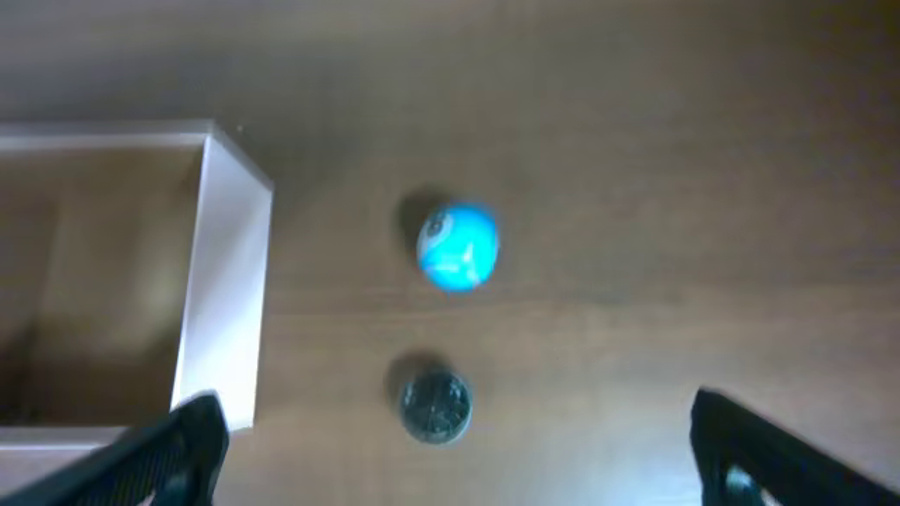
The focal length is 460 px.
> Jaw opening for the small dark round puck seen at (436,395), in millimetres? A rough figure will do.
50 millimetres wide.
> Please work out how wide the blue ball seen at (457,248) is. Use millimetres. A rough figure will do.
Roughly 56 millimetres.
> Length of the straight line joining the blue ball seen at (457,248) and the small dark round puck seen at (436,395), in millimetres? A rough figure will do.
Best guess: 105 millimetres.
